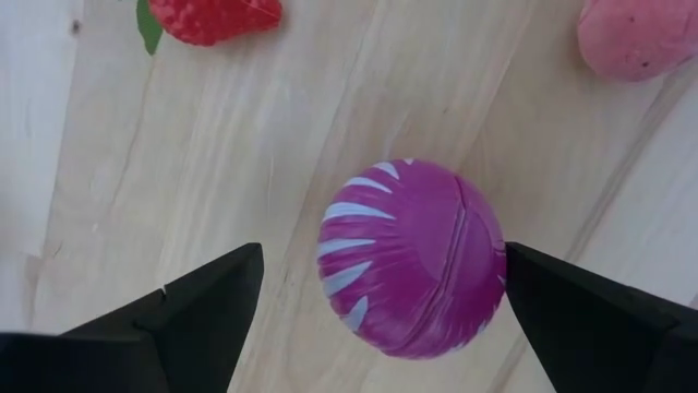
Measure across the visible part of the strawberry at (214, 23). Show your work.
Physical size ≈ 3.3 cm
Edges: (159, 23), (278, 23)
Apparent size = 278 - 159 = 119 px
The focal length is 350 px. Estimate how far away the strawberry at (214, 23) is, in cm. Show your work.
Depth = focal length · physical size / apparent size = 350 · 3.3 / 119 = 9.7 cm
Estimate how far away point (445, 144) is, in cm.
11.9
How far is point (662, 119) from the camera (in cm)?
11.2
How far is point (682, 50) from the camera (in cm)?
8.8
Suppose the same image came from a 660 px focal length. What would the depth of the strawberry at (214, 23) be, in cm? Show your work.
Depth = focal length · physical size / apparent size = 660 · 3.3 / 119 = 18.3 cm
